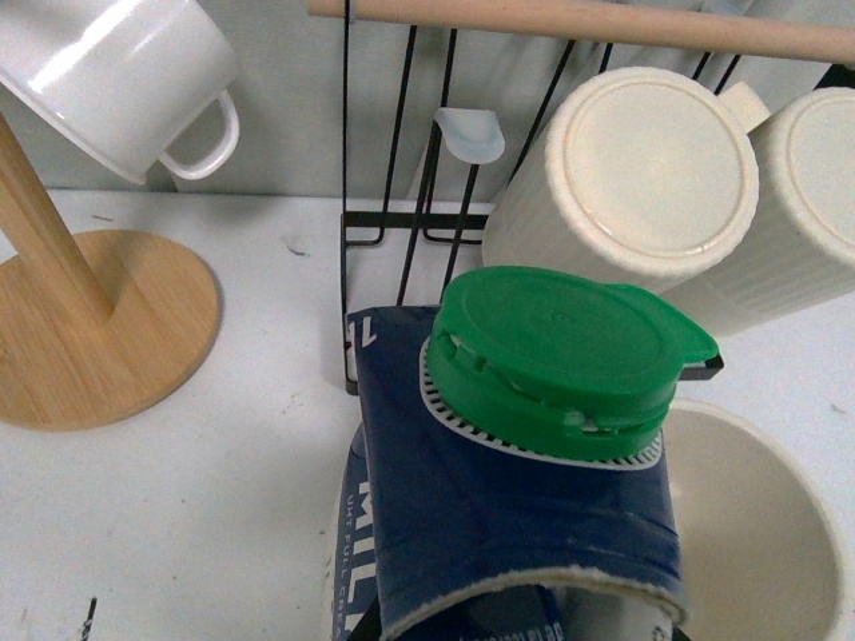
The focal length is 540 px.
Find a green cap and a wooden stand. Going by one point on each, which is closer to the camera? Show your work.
Green cap: at (561, 346), depth ≈ 7.7 cm
Wooden stand: at (92, 335), depth ≈ 26.7 cm
Comparison: 7.7 < 26.7
Answer: green cap
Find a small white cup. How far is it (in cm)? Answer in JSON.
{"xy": [135, 68], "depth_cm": 18.6}
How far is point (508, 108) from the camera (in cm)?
29.7
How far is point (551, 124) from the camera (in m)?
0.17
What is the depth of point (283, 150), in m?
0.32
